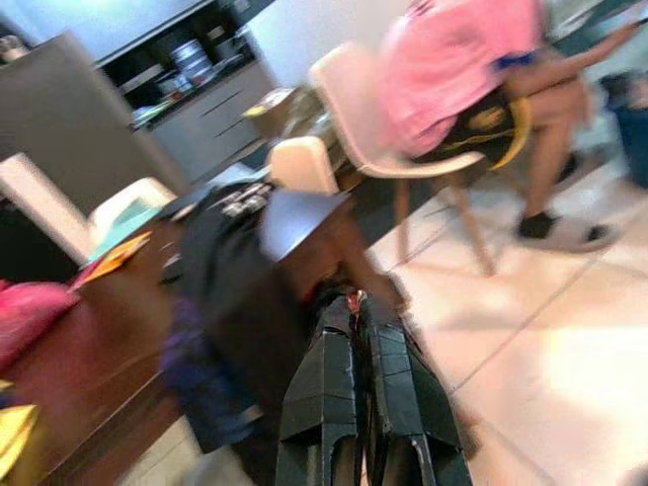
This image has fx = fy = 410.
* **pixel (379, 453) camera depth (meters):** 0.066
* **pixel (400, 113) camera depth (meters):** 1.124
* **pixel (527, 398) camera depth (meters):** 0.873
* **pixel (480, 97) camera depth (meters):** 1.000
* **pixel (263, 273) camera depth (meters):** 0.509
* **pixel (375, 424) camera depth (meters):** 0.068
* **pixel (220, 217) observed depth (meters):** 0.700
